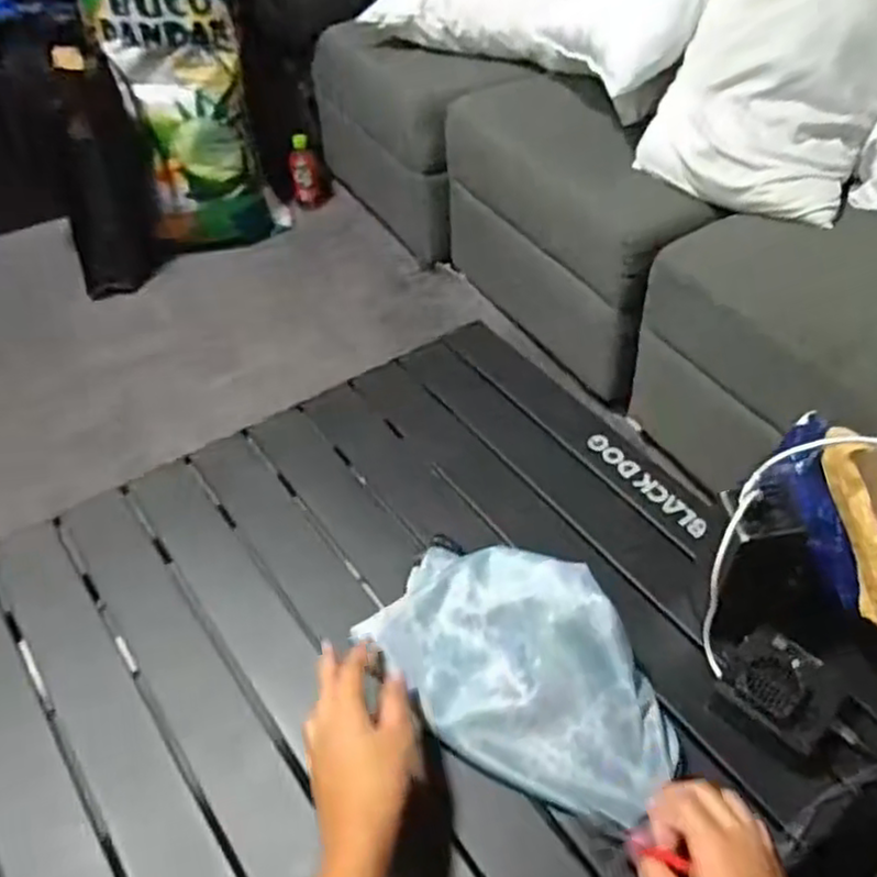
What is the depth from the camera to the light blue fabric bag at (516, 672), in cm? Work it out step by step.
Opposite edges: (419, 562), (658, 790)
Physical size across the line of sight ≈ 23.8 cm
Size in the image = √((658 - 419)² + (790 - 562)²) = 330 px
Focal length ≈ 760 px
Depth = focal length × physical size / size in the image = 760 × 23.8 / 330 = 54.8 cm
